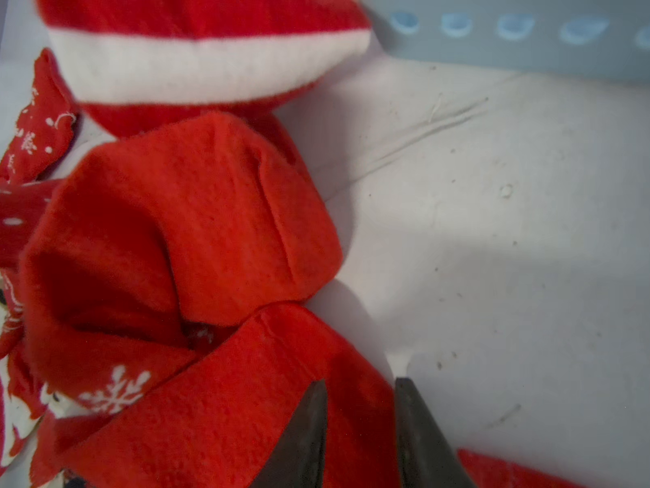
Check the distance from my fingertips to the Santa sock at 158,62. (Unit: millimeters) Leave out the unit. 113
